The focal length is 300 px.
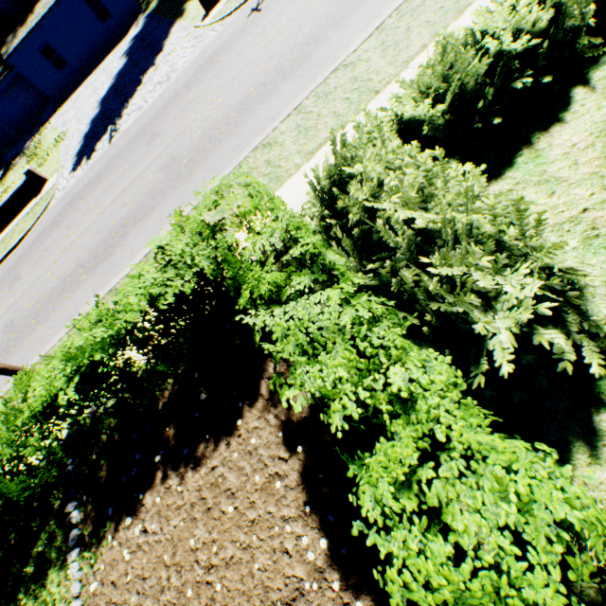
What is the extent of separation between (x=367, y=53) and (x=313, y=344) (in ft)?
25.1

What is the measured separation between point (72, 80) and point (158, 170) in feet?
78.9

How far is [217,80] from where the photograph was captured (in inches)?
427

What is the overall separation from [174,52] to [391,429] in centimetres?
1952

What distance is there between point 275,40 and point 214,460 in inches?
483

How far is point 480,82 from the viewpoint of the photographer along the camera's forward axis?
4.34m

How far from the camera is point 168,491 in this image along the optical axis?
4.87 metres

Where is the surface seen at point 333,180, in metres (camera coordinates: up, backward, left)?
(1.81, -4.47, -0.45)

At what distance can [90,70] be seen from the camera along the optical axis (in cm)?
2386

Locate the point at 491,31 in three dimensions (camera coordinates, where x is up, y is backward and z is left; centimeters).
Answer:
(397, -443, -276)

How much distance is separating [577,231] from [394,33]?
6268 millimetres

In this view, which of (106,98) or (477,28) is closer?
(477,28)

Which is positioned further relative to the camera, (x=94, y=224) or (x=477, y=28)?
(x=94, y=224)

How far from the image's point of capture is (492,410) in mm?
3094

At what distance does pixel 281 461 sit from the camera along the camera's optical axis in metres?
4.21

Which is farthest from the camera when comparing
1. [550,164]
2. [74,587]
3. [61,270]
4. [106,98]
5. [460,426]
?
[106,98]

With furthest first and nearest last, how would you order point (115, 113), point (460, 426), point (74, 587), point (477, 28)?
point (115, 113), point (74, 587), point (477, 28), point (460, 426)

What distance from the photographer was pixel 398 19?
7.03 metres

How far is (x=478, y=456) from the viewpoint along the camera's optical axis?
197 centimetres

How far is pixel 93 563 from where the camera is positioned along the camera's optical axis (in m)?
4.94

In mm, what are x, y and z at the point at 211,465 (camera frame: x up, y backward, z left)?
(-2516, -4695, 1416)

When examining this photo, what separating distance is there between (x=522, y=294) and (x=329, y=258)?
1.86 m

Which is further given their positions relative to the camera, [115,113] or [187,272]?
[115,113]
